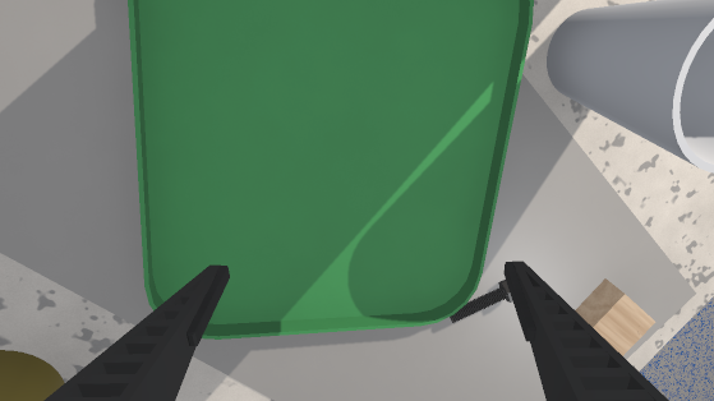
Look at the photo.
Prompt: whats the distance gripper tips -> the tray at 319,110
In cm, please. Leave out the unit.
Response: 12.0

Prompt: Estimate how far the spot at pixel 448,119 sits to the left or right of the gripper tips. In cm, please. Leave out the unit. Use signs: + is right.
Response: +3.5

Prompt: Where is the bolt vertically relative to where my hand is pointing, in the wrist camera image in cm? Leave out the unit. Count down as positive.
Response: +11.3

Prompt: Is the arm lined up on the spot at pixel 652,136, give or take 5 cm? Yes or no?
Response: no

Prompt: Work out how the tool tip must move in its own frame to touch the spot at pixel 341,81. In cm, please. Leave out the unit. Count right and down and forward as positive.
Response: [-1.7, -1.9, +12.1]

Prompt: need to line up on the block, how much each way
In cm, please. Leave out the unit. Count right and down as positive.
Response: [+14.6, +13.4]

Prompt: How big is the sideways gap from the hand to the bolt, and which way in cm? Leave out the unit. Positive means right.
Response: +6.0

